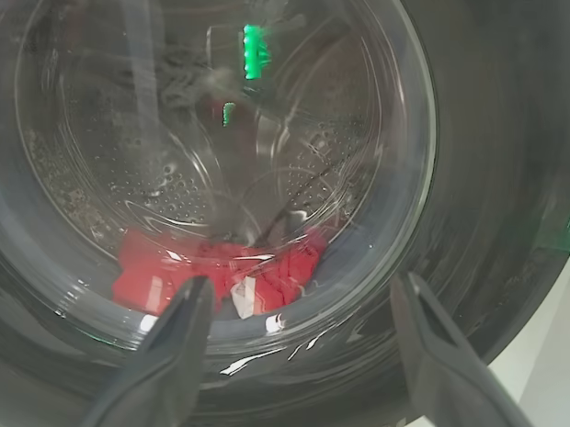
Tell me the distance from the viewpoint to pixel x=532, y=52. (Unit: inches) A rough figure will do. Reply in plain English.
In camera coordinates, pixel x=532, y=52 has a depth of 9 in.
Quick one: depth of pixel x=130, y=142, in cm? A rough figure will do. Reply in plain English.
Measured from the camera, pixel x=130, y=142 is 35 cm away.
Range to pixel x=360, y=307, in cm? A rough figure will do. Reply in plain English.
In this image, the depth of pixel x=360, y=307 is roughly 33 cm.
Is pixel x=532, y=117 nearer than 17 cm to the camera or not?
No
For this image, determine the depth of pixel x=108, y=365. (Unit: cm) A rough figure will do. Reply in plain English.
The camera is separated from pixel x=108, y=365 by 33 cm.
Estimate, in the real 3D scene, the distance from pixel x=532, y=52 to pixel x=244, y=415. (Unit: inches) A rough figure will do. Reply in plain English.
From pixel x=532, y=52 to pixel x=244, y=415 it is 12 in.
